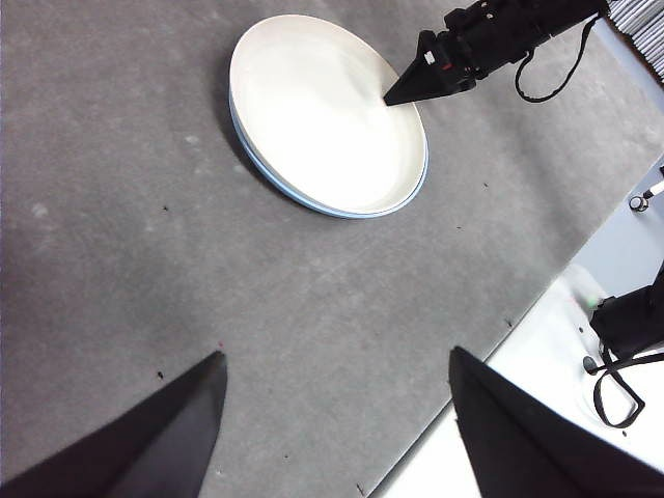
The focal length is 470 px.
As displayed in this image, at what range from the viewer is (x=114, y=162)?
13.63 inches

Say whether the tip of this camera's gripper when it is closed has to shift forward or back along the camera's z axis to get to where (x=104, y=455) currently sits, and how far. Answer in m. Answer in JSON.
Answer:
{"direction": "back", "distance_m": 0.047}

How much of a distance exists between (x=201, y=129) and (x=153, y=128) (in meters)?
0.039

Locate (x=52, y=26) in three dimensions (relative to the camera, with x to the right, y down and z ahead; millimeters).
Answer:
(-226, -176, 371)

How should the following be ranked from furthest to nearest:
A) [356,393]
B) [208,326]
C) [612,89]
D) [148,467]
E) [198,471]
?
[612,89] > [356,393] > [208,326] > [198,471] > [148,467]

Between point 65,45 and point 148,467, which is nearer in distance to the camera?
point 148,467

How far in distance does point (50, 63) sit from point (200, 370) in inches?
13.95

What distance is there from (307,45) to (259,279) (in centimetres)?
25.6

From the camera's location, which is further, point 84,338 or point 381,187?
point 381,187

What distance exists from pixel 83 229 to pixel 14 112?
10.0cm

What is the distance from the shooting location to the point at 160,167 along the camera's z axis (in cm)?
36.1

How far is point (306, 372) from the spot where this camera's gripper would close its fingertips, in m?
0.236

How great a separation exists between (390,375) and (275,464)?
11.5 centimetres

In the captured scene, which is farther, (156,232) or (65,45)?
(65,45)

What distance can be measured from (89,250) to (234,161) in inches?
5.33

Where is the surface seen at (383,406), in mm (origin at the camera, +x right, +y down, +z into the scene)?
(34, 122, 367)

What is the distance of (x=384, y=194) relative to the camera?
447 millimetres

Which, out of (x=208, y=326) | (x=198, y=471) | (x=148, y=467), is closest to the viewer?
(x=148, y=467)

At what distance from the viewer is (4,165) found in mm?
313

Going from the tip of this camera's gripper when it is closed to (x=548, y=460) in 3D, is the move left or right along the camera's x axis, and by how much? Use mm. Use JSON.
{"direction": "right", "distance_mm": 32}

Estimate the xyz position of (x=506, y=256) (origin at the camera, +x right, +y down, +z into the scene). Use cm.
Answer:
(17.7, 0.8, 49.9)

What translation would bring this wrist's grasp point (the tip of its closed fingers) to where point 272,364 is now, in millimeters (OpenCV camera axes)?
(-50, 54, 217)

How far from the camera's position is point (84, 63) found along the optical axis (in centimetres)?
37.0

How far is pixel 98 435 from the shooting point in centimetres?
8.2

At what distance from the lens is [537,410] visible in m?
0.088

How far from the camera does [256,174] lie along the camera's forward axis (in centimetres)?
40.1

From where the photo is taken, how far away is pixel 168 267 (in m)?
0.334
